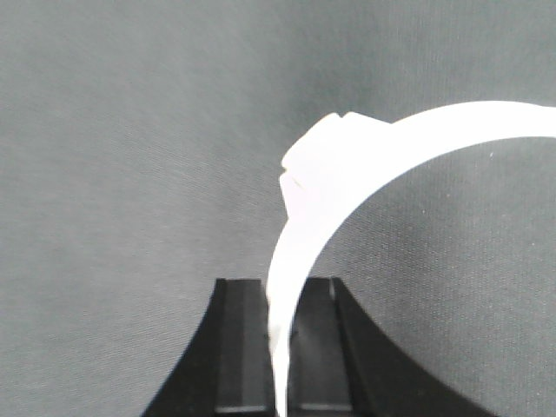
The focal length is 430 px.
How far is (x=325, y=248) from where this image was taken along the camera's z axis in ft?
0.937

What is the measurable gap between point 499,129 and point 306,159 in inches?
2.15

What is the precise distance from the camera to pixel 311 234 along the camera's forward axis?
0.104 m

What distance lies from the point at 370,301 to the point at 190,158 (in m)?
0.156

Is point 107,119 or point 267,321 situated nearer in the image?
point 267,321

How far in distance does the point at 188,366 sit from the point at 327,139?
0.252 feet

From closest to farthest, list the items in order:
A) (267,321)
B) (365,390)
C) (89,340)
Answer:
(365,390) → (267,321) → (89,340)

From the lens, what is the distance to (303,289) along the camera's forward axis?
0.104 m

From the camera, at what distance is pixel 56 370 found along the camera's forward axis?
1.012 feet

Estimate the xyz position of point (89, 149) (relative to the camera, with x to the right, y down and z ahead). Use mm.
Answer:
(-135, -32, 312)

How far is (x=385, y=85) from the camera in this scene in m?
0.286

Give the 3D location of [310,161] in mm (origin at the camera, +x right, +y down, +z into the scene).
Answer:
(10, -10, 128)

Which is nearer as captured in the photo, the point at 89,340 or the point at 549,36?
the point at 549,36

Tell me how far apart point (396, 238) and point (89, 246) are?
0.701ft

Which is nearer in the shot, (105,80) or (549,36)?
(549,36)

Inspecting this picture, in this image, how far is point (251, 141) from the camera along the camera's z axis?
297 millimetres

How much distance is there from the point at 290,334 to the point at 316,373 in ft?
0.045

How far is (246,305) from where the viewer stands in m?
0.105

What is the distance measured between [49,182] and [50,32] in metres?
0.110

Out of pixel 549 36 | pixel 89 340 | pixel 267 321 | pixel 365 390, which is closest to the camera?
pixel 365 390

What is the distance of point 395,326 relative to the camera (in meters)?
0.279

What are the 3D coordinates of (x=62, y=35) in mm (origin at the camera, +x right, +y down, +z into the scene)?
(-157, -117, 318)

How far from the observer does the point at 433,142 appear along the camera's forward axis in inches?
4.12
